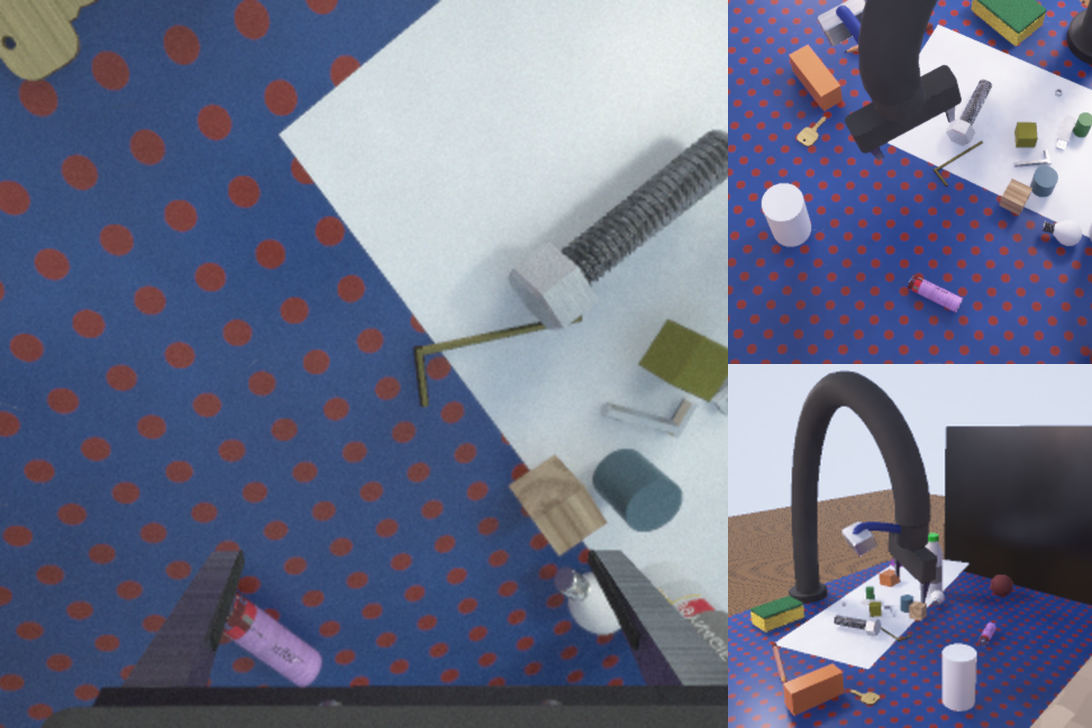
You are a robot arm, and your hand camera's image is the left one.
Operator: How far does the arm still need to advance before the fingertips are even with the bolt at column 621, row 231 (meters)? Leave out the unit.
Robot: 0.112
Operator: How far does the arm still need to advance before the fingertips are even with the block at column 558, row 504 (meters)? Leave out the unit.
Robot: 0.109
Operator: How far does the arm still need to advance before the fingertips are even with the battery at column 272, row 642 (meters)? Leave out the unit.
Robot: 0.098
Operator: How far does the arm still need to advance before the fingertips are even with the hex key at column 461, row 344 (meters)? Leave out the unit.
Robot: 0.122
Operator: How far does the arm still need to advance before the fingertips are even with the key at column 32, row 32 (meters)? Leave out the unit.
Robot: 0.088
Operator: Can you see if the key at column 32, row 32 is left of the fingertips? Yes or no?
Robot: yes
